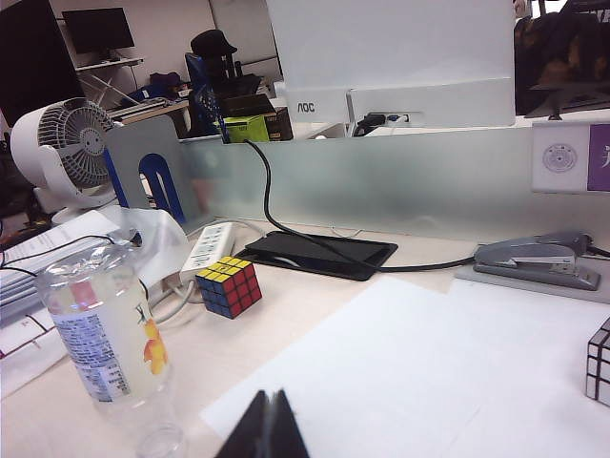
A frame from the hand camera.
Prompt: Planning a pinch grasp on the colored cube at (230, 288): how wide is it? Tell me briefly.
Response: The colored cube at (230, 288): about 7.6 cm.

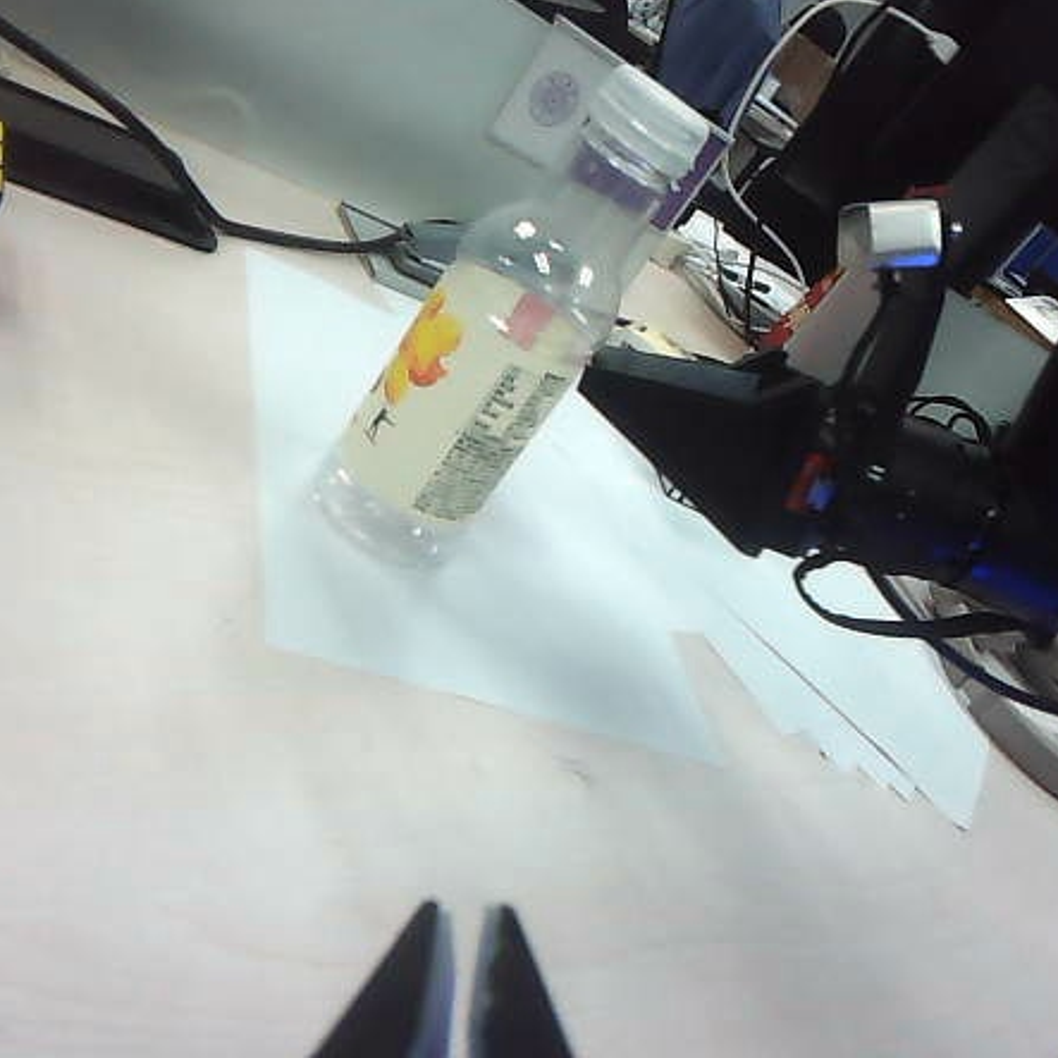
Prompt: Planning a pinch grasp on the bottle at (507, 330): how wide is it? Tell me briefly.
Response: The bottle at (507, 330): about 5.8 cm.

